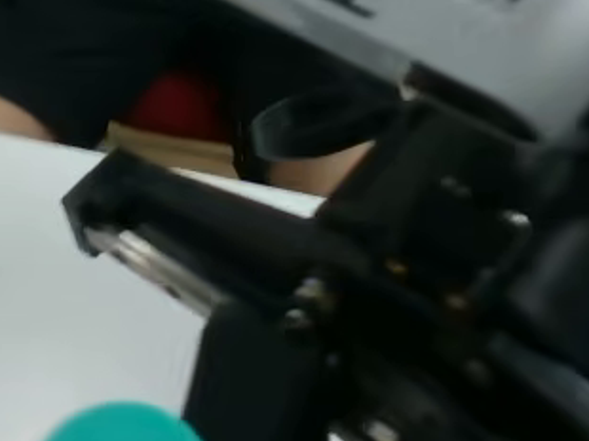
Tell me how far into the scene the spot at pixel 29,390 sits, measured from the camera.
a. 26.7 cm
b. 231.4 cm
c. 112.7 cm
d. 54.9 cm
d
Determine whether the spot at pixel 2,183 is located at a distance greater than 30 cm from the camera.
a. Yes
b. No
a
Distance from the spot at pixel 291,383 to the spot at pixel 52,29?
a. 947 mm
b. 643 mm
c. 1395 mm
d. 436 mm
a
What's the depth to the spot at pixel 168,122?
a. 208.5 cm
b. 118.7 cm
b
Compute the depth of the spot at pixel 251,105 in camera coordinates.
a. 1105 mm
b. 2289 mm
a
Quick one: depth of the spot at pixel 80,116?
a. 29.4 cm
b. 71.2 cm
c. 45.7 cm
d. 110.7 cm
d
